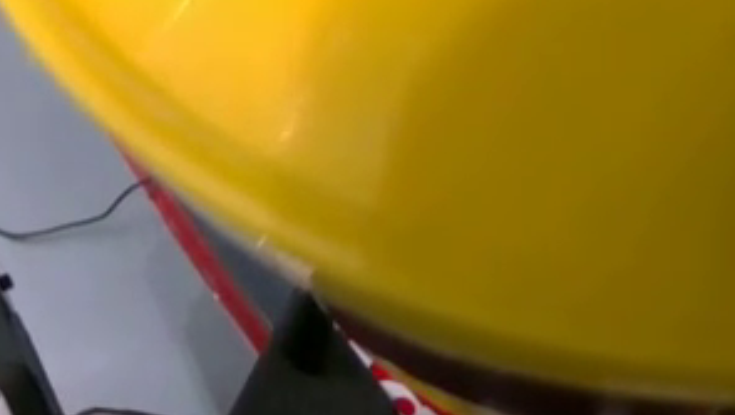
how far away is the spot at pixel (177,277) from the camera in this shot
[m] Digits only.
1.32
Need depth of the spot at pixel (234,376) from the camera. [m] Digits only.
1.25
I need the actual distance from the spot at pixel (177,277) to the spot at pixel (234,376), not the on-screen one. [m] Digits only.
0.18
